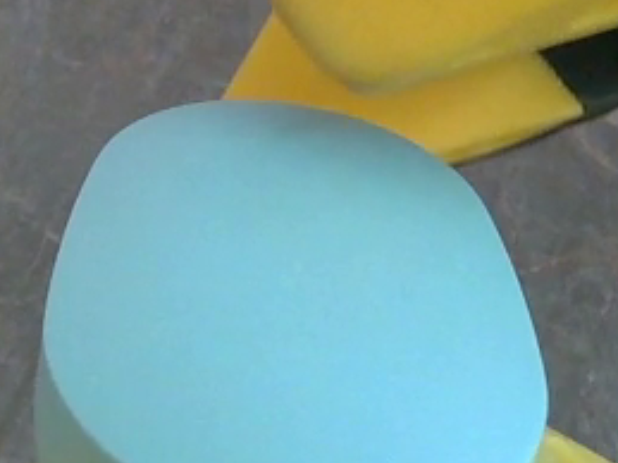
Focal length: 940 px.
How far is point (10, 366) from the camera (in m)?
0.449
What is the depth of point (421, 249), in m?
0.079
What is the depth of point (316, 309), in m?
0.071
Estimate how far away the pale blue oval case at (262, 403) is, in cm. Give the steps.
Actual size ≈ 3.6 cm
Opposite edges: (38, 380), (541, 432)
Apparent size = √((541 - 38)² + (432 - 380)²) = 506 px
Depth = focal length × actual size / apparent size = 940 × 3.6 / 506 = 6.7 cm
